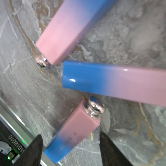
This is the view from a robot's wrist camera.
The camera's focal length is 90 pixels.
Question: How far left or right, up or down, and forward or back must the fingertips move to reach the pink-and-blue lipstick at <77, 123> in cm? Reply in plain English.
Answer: I'd say 0.5 cm right, 2.7 cm up and 0.8 cm back.

